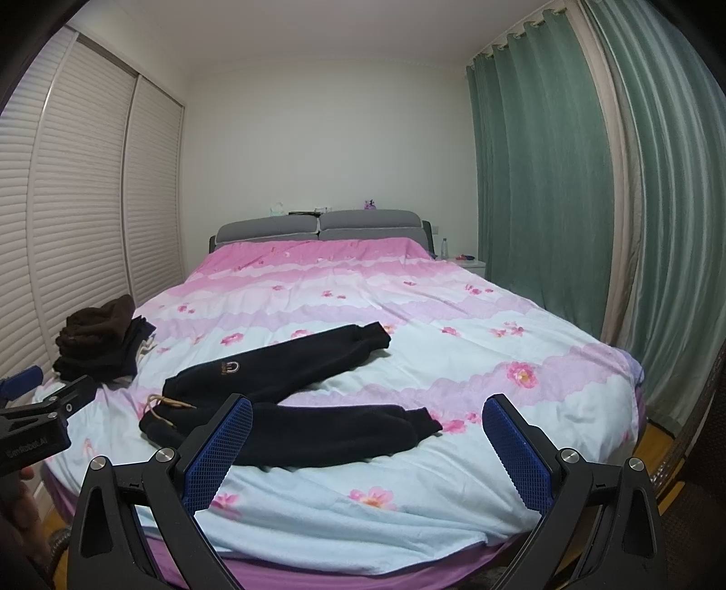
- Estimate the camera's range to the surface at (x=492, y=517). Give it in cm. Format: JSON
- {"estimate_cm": 27.5}
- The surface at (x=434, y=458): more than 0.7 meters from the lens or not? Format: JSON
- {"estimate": false}
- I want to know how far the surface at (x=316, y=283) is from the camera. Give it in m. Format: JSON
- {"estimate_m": 1.177}
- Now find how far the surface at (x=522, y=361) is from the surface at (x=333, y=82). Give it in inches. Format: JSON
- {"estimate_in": 115.4}
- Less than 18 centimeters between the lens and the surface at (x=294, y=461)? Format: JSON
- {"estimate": false}
